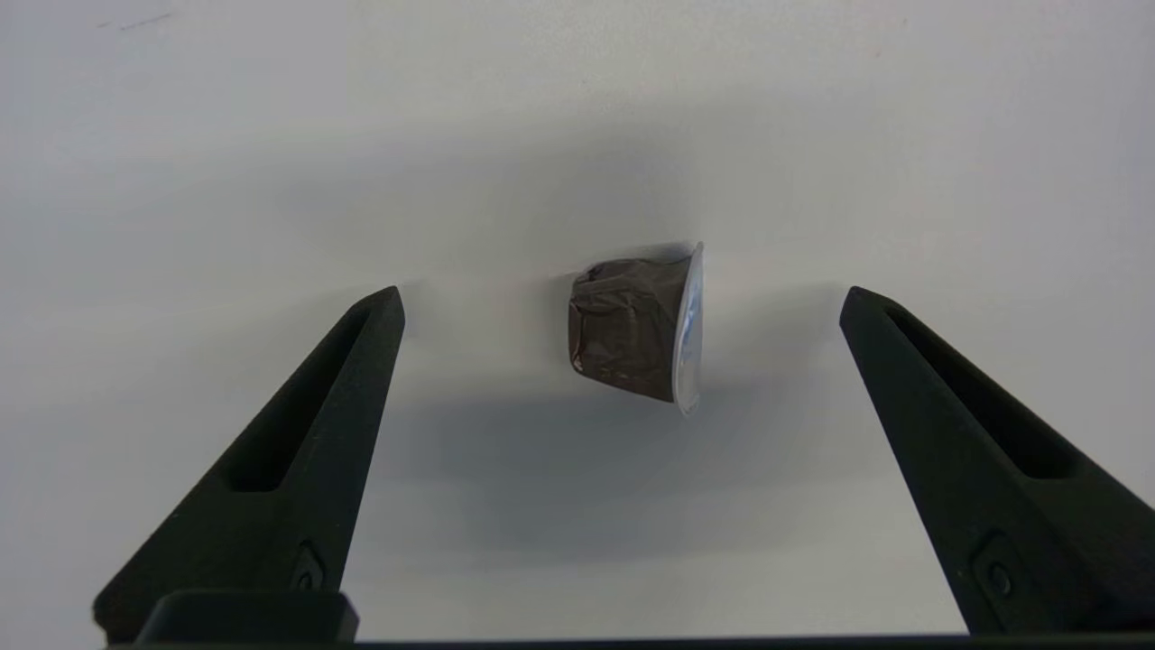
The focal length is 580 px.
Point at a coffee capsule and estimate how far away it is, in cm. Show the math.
Location: (637, 327)
Opposite edges: (633, 393), (635, 256)
Size in the image = √((635 − 633)² + (393 − 256)²) = 137 px
Actual size ≈ 2.9 cm
Depth = focal length × actual size ÷ size in the image = 580 × 2.9 ÷ 137 = 12.3 cm
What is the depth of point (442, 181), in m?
0.12
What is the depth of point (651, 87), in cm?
11.9
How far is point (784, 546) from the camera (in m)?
0.16
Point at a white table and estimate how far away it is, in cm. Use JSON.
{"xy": [180, 135], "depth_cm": 12.1}
